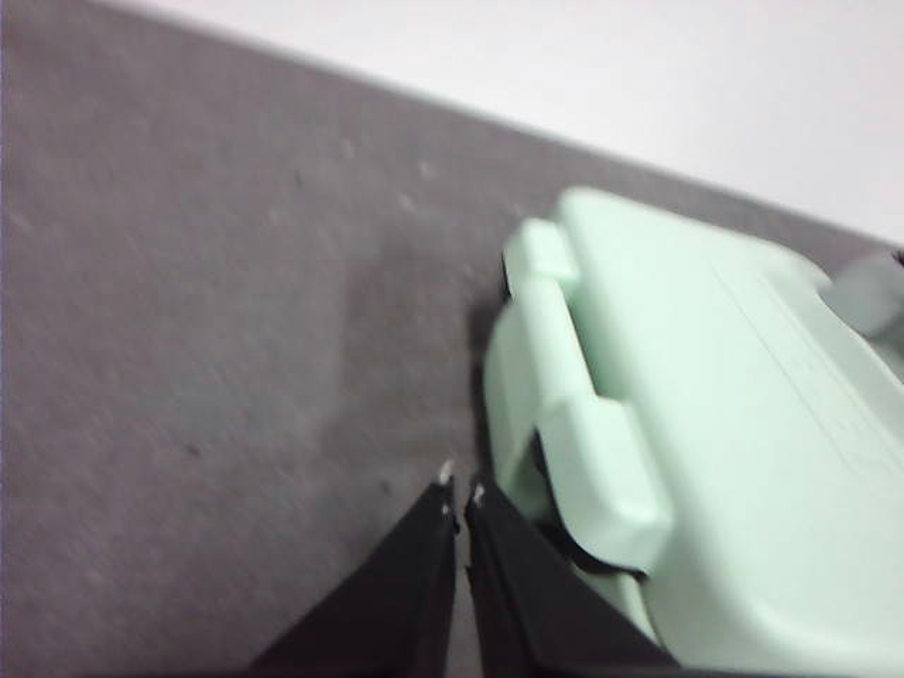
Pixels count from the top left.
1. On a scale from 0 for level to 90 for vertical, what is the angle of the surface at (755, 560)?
12°
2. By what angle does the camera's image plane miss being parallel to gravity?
35°
